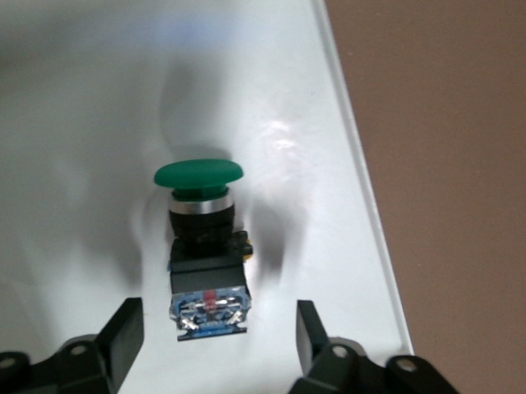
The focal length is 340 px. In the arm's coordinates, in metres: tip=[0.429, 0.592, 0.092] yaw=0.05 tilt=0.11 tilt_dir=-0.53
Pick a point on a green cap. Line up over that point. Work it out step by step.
Green cap: at (198, 180)
Going straight down, the gripper lands at: (222, 311)
Offset right in the picture ≈ -0.009 m
Offset up in the picture ≈ 0.064 m
Picture right, in the arm's axes = (cos(yaw), sin(yaw)) = (cos(0.05), sin(0.05)) = (0.999, 0.050)
Picture up, in the arm's axes = (-sin(yaw), cos(yaw)) = (-0.050, 0.999)
Move = offset right · picture right + offset up · picture up = -0.009 · (0.999, 0.050) + 0.064 · (-0.050, 0.999) = (-0.012, 0.063) m
New position = tip + move = (0.429, 0.592) + (-0.012, 0.063) = (0.417, 0.655) m
Distance to move = √((-0.012)² + 0.063²) = 0.064 m
Lined up to begin with (within 0.02 m)? 0.064 ≥ 0.02, so no
